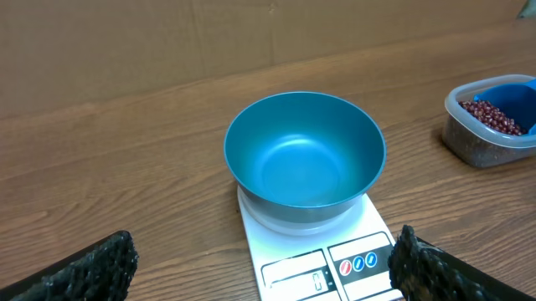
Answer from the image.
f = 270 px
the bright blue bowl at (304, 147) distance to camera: 36.4 centimetres
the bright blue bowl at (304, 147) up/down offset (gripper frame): Down by 8.4 centimetres
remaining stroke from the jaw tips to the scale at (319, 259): 13.3 centimetres
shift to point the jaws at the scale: Right by 5.3 centimetres, down by 15.4 centimetres
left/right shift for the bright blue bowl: Right by 4.8 centimetres
